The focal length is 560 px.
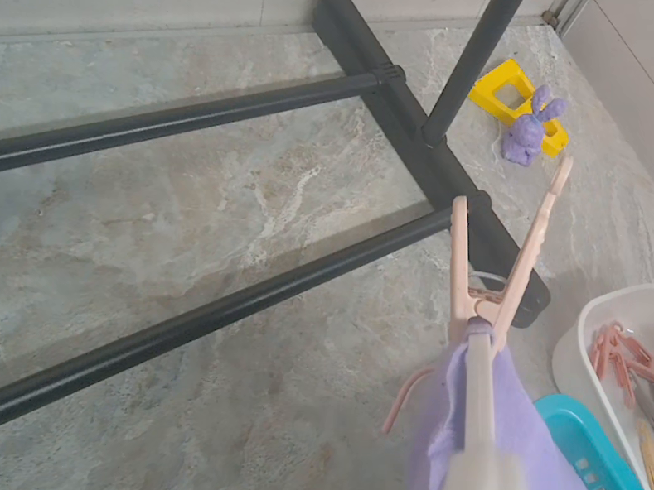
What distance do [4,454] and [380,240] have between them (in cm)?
26.7

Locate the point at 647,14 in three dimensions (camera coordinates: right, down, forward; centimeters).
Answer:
(43.7, -30.0, 68.4)

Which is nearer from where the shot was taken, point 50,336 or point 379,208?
point 50,336

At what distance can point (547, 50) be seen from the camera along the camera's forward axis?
0.72 meters

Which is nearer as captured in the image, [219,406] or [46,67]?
[219,406]

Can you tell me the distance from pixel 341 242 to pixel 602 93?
1.732 ft

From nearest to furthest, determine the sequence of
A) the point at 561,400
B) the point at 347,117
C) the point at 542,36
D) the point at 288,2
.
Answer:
the point at 561,400 < the point at 347,117 < the point at 288,2 < the point at 542,36

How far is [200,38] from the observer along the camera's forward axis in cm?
56.3

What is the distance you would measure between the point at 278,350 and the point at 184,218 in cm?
12.1

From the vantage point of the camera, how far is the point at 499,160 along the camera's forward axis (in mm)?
591

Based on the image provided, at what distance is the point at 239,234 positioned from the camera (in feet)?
1.56

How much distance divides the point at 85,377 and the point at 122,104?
0.720 ft

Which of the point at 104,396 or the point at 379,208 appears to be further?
the point at 379,208

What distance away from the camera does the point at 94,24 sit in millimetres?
554

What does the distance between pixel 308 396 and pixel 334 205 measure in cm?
16.2

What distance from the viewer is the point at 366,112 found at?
0.57 metres

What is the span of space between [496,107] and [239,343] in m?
0.38

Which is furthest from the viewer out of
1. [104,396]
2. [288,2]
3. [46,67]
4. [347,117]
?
[288,2]

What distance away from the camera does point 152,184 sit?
480 mm

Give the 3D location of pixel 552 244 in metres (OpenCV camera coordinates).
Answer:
(0.239, 0.000, 0.554)

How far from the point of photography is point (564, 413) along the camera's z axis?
1.152 ft

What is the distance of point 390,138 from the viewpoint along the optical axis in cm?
56.2

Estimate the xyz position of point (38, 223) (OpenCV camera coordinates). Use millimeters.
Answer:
(-184, -13, 445)
